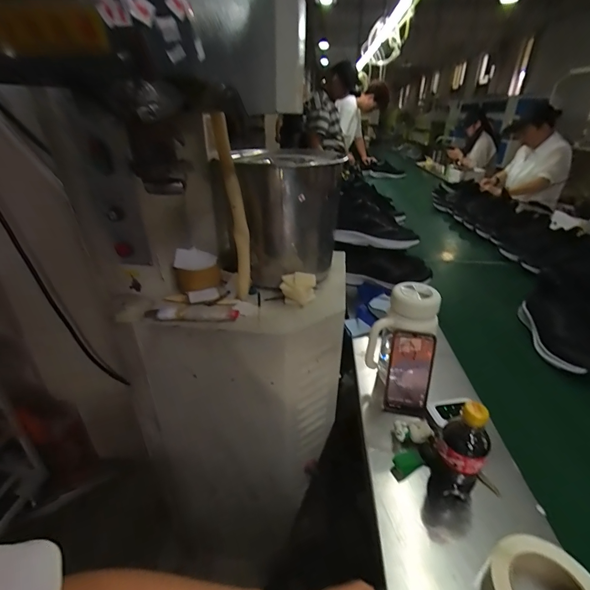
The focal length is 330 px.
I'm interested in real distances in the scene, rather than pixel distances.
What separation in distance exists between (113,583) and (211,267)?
475mm

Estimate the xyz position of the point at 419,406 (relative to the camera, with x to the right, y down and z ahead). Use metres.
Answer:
(0.234, 0.210, 0.623)

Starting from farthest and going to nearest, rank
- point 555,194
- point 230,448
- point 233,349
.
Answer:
point 555,194, point 230,448, point 233,349

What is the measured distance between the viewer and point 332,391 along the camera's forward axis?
715 mm

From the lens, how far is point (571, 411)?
2.349ft

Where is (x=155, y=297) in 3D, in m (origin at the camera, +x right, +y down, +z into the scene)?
(-0.284, 0.004, 0.675)

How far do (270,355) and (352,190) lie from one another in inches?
42.10

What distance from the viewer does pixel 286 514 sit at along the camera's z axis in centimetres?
82.7

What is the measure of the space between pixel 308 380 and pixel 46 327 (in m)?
0.928

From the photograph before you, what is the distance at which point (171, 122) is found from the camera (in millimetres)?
274

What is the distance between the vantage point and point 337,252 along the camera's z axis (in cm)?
85.5

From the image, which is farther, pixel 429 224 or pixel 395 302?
pixel 429 224

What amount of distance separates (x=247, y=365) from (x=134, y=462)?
1004 mm

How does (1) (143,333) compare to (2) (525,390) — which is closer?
(1) (143,333)

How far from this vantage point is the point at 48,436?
4.111 ft

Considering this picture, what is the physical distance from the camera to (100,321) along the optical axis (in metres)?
1.075

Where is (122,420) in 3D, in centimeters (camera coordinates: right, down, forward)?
(-66.0, 47.9, 127.1)

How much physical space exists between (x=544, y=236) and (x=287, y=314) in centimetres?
130.0

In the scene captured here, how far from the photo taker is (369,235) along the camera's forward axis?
103.4 centimetres

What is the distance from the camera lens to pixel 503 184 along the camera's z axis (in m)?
2.124

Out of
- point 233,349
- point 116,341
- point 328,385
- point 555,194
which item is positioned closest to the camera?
point 233,349

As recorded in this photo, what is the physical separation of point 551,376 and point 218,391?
759 millimetres
